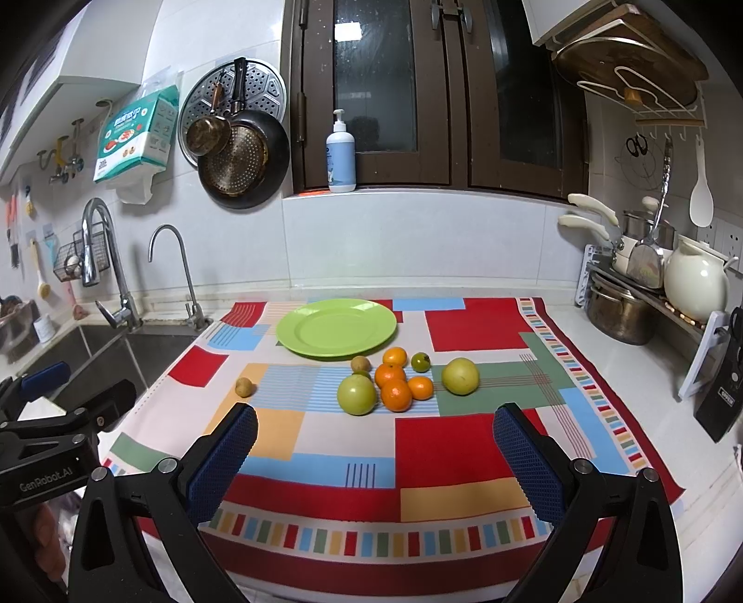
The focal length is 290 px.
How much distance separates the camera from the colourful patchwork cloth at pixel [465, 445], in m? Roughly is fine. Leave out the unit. 0.28
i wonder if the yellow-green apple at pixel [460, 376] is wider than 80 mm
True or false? false
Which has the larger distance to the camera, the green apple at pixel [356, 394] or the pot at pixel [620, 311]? pot
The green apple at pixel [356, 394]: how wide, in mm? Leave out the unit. 48
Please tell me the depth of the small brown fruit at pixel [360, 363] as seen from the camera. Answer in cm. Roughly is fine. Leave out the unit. 40
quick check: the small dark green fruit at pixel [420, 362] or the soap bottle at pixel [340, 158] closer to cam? small dark green fruit
